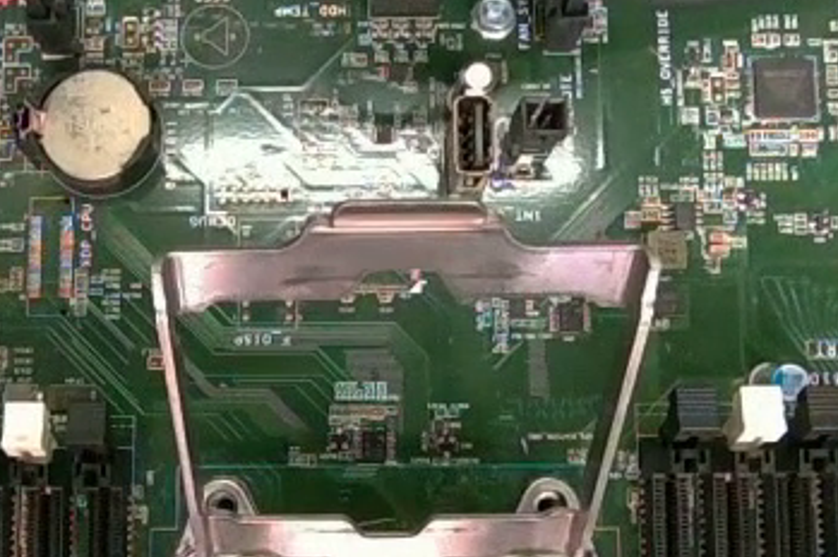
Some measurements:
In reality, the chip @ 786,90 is 11 mm wide.
